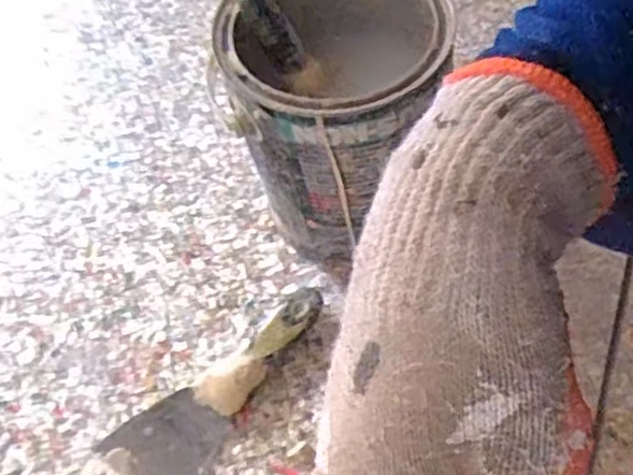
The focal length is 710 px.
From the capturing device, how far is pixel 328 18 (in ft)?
1.745

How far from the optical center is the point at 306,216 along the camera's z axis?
1.835ft

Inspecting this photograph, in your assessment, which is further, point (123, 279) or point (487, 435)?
point (123, 279)

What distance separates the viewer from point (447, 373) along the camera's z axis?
172mm

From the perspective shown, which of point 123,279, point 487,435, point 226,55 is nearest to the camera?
point 487,435

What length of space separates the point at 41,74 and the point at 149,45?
0.110 m

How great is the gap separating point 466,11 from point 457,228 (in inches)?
25.60

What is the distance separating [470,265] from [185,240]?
1.632ft

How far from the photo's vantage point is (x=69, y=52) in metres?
0.802

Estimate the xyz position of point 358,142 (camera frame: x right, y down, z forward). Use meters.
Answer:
(0.029, -0.062, 0.474)

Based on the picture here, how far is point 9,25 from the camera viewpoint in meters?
0.833

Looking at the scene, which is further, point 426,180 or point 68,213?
point 68,213

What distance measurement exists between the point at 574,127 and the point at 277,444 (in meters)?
0.406

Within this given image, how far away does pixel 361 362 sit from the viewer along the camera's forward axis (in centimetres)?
19.0

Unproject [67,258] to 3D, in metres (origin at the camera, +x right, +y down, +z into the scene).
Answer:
(-0.211, 0.019, 0.655)

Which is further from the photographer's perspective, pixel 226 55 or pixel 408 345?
pixel 226 55

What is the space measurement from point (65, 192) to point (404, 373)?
58.1 centimetres

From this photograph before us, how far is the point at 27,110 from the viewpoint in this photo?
758 mm

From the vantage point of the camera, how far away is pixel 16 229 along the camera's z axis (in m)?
0.680

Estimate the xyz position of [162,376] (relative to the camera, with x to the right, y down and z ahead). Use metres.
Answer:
(-0.117, 0.110, 0.579)

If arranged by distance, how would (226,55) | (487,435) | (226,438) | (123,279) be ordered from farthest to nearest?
(123,279), (226,438), (226,55), (487,435)

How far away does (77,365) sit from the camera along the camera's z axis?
594 mm

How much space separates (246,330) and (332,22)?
24.9 cm
